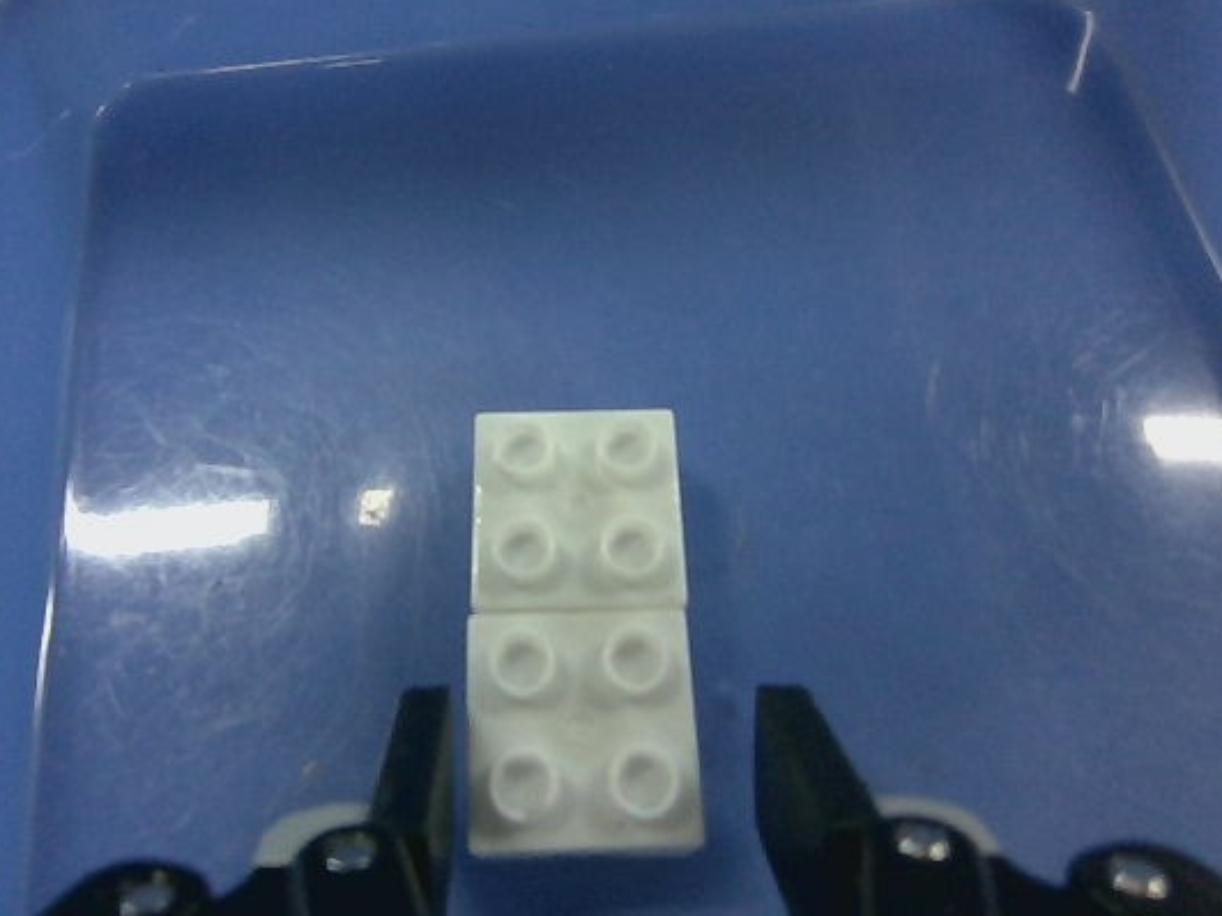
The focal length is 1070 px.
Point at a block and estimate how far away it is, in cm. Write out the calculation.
Pixel: (578, 525)
Opposite edges: (475, 513), (679, 508)
Span in pixels = √((679 − 475)² + (513 − 508)²) = 204 px
Physical span ≈ 3.1 cm
Depth = focal length × physical span ÷ span in pixels = 1070 × 3.1 ÷ 204 = 16.3 cm
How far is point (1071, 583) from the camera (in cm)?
17.7
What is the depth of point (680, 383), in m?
0.20
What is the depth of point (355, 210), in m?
0.22
